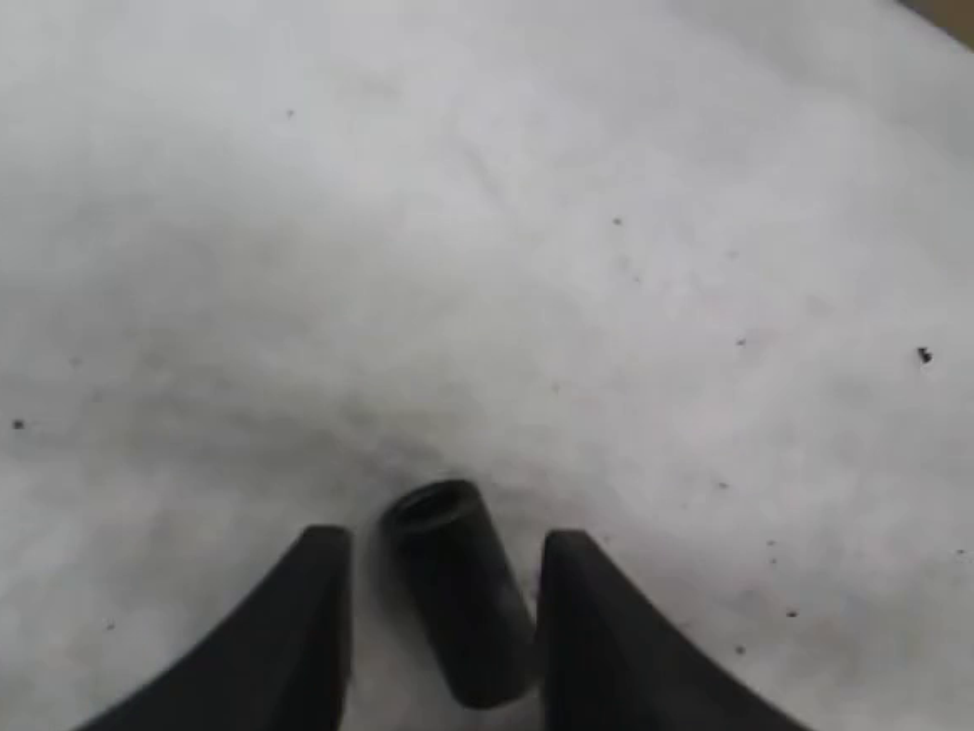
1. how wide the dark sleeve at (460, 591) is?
1.7 cm
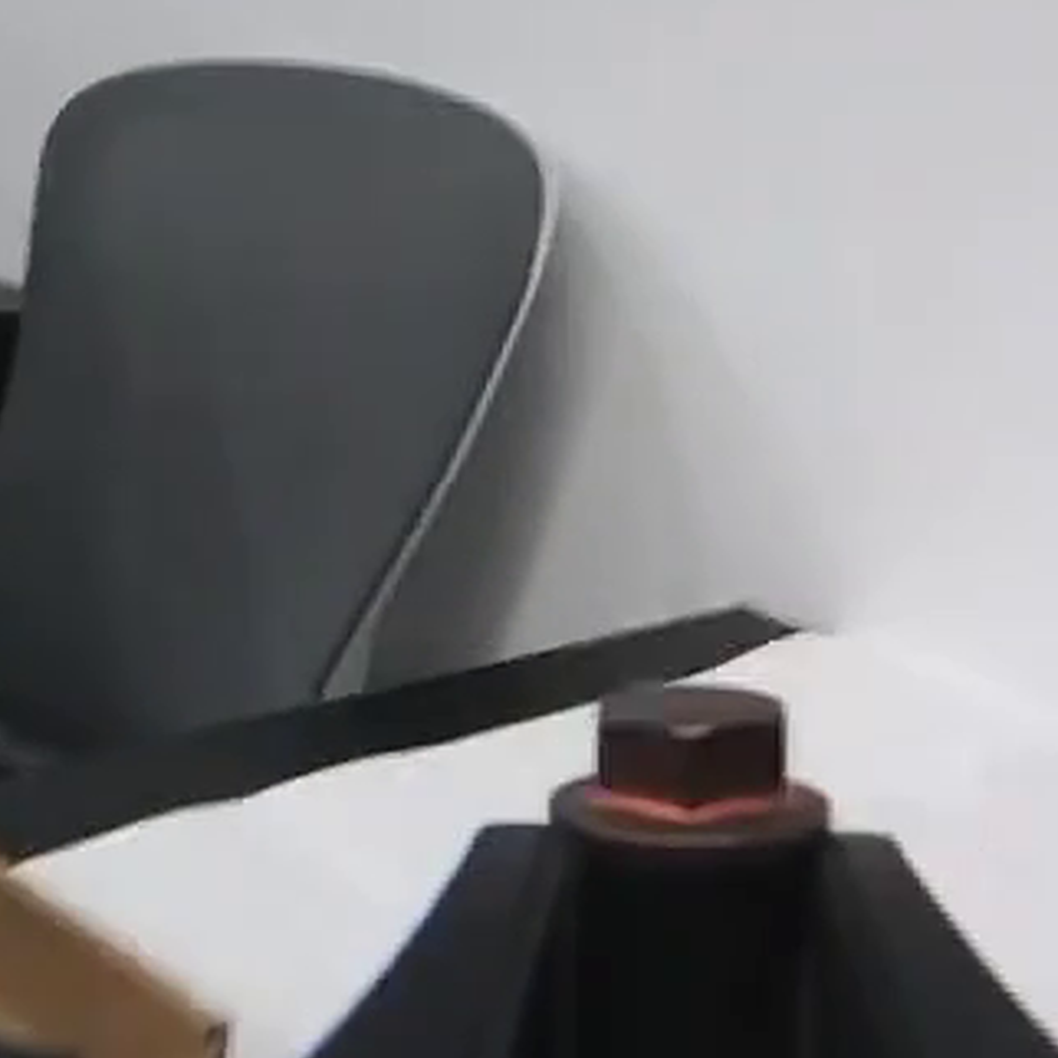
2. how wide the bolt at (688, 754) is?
1.3 cm
